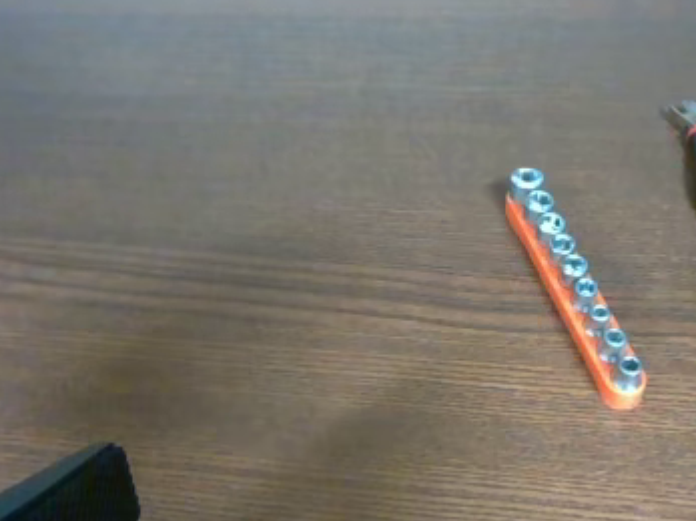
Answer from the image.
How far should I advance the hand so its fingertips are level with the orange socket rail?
12.4 cm

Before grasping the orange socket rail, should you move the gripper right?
yes

